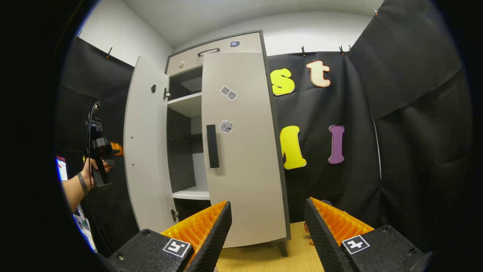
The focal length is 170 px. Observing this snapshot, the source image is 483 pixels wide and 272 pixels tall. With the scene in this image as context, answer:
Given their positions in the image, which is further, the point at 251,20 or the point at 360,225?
the point at 251,20

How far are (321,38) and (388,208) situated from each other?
182.2cm

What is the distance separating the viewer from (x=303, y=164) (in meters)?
1.020

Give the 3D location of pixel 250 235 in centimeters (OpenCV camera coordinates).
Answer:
(1.7, 36.9, 45.1)

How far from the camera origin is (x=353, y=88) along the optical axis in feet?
3.413

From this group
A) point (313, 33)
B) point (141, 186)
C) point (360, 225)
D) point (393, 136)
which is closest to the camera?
point (360, 225)

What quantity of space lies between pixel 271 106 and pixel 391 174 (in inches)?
42.22

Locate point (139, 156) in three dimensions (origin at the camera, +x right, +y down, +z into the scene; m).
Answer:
(-0.365, 0.075, 0.498)

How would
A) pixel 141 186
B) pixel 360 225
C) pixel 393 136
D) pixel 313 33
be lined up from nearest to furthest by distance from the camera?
1. pixel 360 225
2. pixel 141 186
3. pixel 393 136
4. pixel 313 33

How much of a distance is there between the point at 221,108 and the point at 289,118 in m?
0.700

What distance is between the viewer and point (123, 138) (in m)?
0.429

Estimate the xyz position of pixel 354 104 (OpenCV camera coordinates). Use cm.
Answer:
(84.5, -29.0, 102.3)

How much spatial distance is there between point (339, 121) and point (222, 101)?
90.9 cm

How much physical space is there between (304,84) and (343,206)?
1.066 metres

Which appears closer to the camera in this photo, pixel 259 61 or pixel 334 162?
pixel 259 61

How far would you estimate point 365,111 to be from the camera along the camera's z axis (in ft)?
3.258

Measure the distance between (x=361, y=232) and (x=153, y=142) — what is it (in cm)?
66.9

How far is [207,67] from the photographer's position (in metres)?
0.535

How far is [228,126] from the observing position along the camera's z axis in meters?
0.504

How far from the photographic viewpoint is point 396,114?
2.280 feet

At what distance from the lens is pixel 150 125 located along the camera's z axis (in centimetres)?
57.0

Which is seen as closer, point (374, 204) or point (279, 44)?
point (374, 204)

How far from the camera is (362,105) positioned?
1.005 meters
